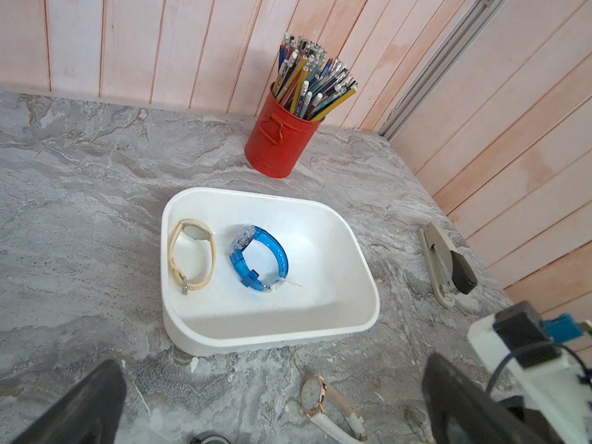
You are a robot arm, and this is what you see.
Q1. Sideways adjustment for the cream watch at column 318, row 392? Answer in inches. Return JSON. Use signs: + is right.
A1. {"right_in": 2}

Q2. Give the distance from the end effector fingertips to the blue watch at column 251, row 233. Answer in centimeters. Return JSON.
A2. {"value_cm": 27}

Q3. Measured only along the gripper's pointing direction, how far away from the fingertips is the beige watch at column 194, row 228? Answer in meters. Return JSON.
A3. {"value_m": 0.24}

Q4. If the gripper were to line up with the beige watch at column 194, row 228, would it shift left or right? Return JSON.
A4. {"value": "left"}

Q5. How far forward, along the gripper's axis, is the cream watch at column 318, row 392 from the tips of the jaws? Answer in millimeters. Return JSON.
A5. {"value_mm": 124}

